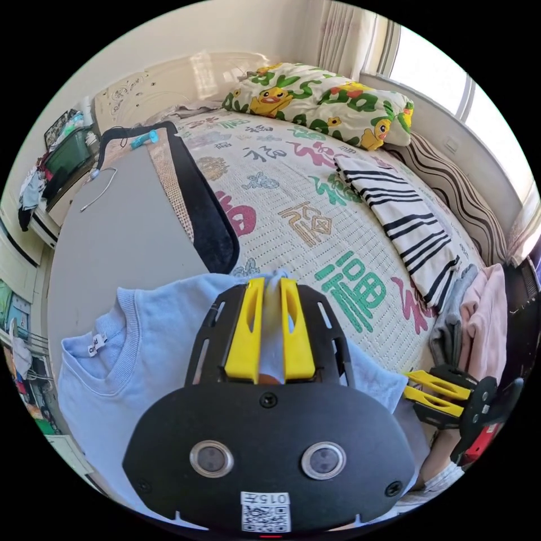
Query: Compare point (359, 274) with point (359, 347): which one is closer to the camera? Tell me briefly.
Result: Point (359, 347) is in front.
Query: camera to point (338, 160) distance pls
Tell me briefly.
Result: I'd say 11.8 inches.
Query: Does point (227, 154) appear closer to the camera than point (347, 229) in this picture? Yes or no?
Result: No
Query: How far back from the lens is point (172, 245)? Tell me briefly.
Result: Approximately 8.4 inches.
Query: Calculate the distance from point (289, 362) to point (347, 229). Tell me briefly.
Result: Around 10.3 inches.
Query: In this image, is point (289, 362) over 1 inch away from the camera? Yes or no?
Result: Yes
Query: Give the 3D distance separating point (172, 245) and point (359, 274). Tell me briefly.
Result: Approximately 11.5 inches.
